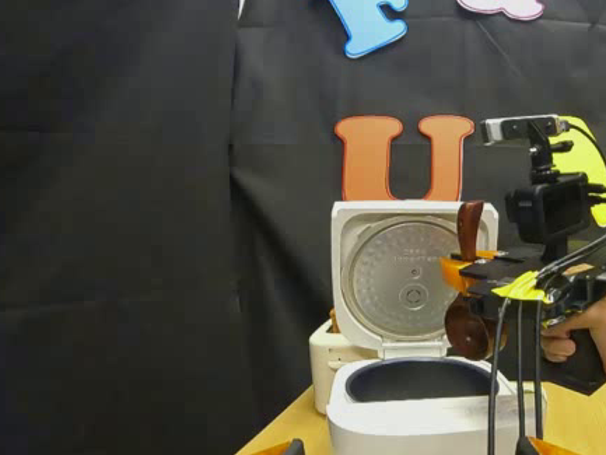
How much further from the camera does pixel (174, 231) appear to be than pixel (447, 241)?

About 0.339 metres.

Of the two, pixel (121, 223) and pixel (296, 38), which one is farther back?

Pixel (296, 38).

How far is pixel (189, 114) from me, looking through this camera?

About 0.939 metres.

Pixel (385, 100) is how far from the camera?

About 0.978 metres.

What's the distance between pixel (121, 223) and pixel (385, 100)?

About 0.641 metres.

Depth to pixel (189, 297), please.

About 0.921 metres.

